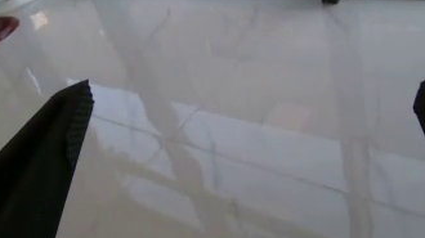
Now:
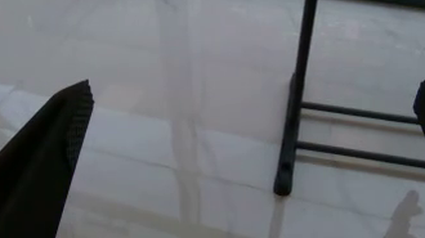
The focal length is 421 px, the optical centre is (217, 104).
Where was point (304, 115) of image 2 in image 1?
out of view
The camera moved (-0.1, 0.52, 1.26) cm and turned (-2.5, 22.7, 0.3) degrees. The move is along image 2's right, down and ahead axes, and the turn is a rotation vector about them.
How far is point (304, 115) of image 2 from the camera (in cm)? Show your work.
Same point in image 1: out of view, so can't triangulate
Depth by eye ≈ 106.6 cm
